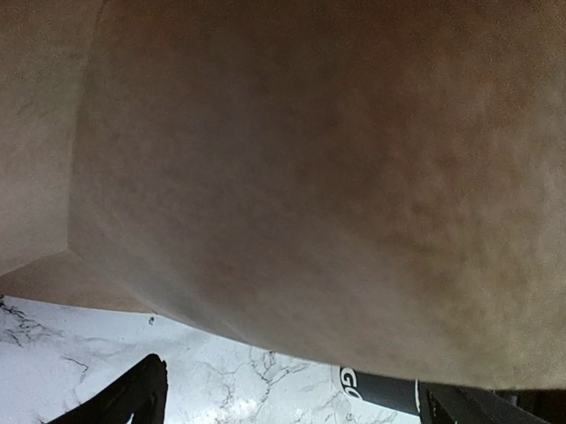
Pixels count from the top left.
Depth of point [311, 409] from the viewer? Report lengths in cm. 22.9 cm
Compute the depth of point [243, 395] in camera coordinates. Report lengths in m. 0.192 m
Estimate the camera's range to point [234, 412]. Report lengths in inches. 7.2 in
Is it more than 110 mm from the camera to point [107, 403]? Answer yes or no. no
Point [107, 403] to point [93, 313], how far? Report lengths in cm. 10.5 cm
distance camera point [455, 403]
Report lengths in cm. 6.4 cm
